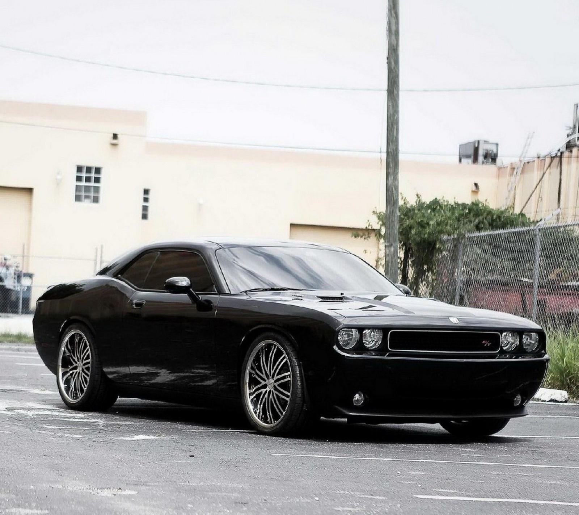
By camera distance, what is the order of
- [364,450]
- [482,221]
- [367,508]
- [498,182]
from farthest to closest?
[498,182] > [482,221] > [364,450] > [367,508]

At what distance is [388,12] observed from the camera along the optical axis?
61.7 feet

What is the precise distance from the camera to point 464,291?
17.7m

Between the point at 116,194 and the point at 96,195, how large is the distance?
0.67 metres

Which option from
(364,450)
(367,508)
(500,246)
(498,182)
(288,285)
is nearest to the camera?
(367,508)

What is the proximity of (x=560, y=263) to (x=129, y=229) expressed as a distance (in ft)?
90.8

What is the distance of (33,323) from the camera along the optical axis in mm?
10312

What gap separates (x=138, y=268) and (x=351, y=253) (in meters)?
1.74

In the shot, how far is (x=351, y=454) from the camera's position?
700 centimetres

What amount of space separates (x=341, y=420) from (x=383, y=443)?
1.67 m

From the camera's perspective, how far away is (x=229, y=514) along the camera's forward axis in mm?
4824

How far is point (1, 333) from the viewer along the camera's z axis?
2403cm

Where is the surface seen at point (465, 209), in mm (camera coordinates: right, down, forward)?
(3938, -1083, 26781)

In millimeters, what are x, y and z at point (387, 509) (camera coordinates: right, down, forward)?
(414, 1068, 5070)

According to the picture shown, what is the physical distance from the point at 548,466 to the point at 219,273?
2.91 meters

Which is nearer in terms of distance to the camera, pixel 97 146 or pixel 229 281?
pixel 229 281

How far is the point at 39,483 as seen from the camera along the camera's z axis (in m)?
5.45

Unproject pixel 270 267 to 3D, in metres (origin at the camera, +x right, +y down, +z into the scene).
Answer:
(-0.14, 0.08, 8.73)

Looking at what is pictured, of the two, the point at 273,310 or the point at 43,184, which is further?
the point at 43,184

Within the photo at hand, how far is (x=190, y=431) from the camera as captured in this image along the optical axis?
8062mm

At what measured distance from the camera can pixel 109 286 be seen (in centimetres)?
946

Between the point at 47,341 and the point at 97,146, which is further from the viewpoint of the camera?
the point at 97,146

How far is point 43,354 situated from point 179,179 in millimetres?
33332
